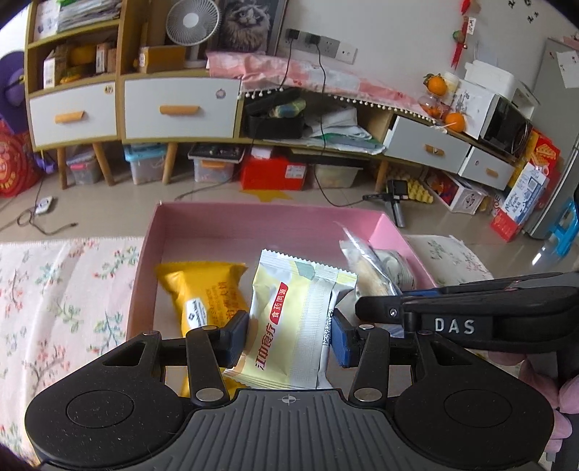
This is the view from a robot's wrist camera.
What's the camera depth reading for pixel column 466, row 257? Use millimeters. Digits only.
365

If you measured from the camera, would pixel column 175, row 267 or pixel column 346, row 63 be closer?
pixel column 175, row 267

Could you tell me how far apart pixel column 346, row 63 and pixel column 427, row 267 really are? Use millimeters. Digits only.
1031

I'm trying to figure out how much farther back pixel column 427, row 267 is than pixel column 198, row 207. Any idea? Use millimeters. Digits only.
74

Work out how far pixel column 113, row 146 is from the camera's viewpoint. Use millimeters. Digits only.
785

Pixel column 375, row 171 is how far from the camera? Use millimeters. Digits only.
1109

